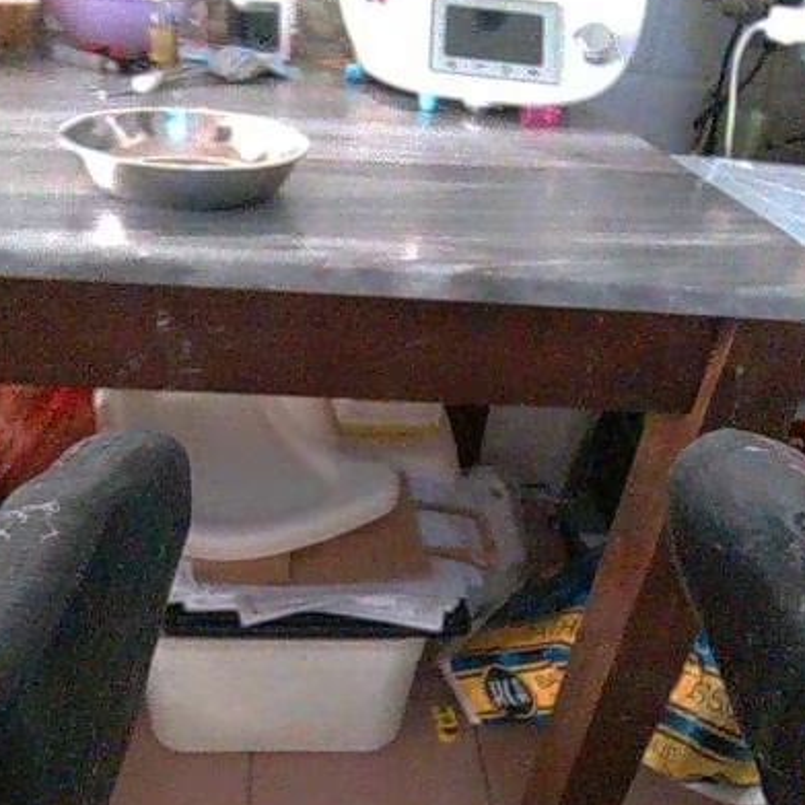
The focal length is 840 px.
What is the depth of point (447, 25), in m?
0.743
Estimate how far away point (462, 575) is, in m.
0.906
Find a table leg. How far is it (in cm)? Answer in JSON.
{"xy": [641, 626], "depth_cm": 60.7}
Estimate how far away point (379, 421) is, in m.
1.067
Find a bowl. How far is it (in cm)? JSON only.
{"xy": [99, 7], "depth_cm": 76.6}
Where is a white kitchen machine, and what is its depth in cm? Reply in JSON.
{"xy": [476, 19], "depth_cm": 74.7}
